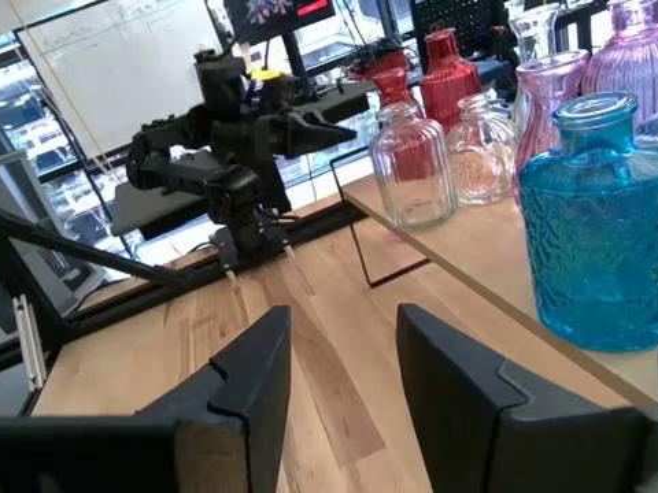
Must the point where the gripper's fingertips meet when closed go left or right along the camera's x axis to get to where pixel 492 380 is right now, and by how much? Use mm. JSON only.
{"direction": "right", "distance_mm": 21}

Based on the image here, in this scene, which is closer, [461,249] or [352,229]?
[461,249]

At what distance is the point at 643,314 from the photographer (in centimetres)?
20.0

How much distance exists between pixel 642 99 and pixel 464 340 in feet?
0.875

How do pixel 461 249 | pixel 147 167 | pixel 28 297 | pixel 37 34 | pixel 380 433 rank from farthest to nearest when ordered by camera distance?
pixel 37 34, pixel 147 167, pixel 28 297, pixel 380 433, pixel 461 249

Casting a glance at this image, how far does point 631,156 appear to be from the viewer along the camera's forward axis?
189 millimetres

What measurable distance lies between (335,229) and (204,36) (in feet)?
8.908

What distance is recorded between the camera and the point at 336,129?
0.590 m

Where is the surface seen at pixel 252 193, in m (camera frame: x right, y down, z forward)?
(-0.122, -0.084, 0.703)

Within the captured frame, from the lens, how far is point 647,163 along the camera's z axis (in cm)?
18.5

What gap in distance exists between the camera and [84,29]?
275.9 cm

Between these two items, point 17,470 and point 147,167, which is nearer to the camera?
point 17,470

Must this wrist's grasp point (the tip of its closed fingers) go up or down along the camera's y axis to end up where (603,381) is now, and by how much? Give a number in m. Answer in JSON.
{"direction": "down", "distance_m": 0.043}

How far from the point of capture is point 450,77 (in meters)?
0.449

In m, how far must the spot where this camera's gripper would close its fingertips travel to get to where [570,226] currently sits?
0.132

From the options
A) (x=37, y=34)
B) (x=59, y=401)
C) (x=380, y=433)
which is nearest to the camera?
(x=380, y=433)

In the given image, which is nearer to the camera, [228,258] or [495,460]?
[495,460]

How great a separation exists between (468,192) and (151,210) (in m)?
0.884

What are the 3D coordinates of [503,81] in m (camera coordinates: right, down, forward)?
(1.356, -1.290, 3.538)

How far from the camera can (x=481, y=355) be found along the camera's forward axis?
7.8 centimetres

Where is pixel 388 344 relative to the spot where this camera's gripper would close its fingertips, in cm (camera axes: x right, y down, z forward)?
(5.9, 8.7, 37.5)

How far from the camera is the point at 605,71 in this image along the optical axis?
28.2cm

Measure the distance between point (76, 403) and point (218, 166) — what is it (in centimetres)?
38.5

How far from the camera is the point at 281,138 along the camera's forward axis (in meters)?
0.564

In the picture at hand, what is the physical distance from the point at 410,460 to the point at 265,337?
322mm

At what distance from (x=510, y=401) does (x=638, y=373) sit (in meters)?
0.175

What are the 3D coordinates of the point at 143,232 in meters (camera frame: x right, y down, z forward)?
(-0.446, -0.035, 1.041)
